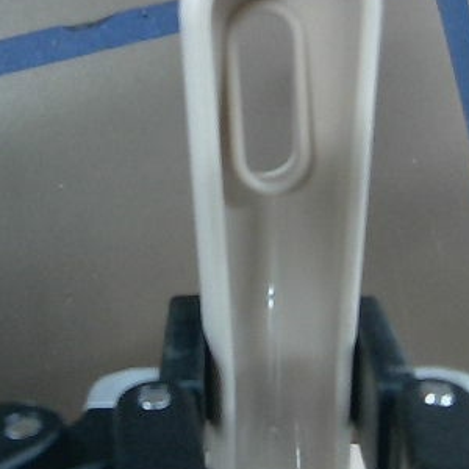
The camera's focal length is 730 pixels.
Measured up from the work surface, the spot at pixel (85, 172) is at 0 centimetres.
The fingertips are 6 centimetres off the work surface.
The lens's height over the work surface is 22 centimetres.
